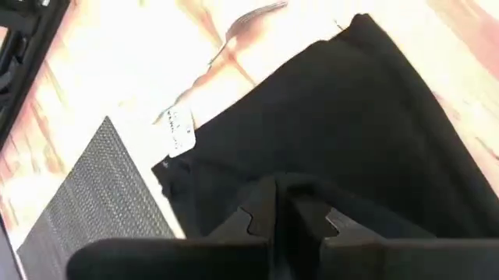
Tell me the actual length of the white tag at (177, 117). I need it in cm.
4.6
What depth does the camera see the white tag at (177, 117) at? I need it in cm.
24.8
